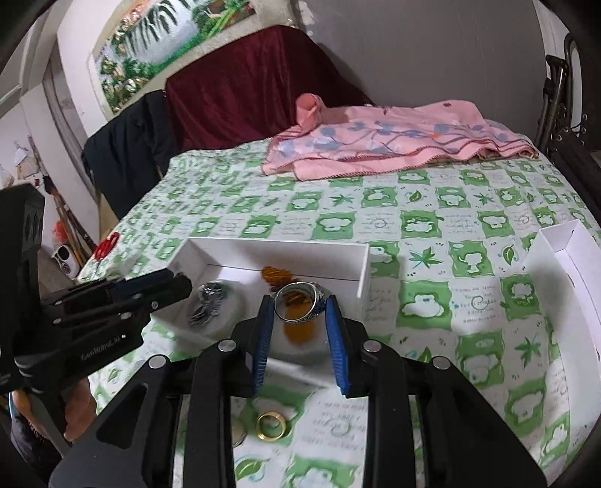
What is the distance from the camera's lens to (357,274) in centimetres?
18.4

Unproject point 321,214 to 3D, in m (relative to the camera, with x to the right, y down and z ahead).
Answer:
(0.027, -0.037, 0.269)

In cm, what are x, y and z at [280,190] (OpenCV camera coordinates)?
(-2.7, -8.2, 33.3)

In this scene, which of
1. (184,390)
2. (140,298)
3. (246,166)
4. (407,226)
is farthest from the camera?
(246,166)

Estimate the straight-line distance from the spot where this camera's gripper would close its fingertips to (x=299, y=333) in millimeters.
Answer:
48

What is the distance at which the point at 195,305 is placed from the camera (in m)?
0.21

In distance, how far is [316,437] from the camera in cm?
11.1

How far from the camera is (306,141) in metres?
0.41

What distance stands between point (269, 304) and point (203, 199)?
1.102 ft

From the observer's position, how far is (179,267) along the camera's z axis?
0.713 feet

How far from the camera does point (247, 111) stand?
495mm

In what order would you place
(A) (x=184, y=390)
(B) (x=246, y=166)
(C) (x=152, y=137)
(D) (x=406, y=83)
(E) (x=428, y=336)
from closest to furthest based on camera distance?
1. (A) (x=184, y=390)
2. (E) (x=428, y=336)
3. (B) (x=246, y=166)
4. (D) (x=406, y=83)
5. (C) (x=152, y=137)

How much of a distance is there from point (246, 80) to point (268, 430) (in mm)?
616

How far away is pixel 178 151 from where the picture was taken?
0.65 meters

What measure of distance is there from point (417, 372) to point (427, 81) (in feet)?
2.35

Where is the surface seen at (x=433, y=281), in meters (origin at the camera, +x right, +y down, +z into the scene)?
(0.113, 0.030, 0.168)

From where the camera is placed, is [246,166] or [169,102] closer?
[246,166]

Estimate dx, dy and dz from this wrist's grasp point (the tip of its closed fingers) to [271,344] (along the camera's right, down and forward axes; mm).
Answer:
(-22, 40, 39)

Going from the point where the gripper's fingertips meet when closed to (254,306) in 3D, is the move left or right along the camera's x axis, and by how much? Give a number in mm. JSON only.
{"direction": "left", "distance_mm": 41}

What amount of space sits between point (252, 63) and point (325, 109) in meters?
0.21

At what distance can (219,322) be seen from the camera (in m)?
0.20

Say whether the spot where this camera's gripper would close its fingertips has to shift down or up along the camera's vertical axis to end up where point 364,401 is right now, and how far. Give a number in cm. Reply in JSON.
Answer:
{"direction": "down", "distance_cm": 6.5}

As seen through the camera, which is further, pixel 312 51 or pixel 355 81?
pixel 355 81

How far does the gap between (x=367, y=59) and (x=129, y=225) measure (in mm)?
761

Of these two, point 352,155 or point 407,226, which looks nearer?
point 407,226

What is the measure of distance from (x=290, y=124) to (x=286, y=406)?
0.52m

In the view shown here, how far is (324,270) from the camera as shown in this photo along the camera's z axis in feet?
0.64
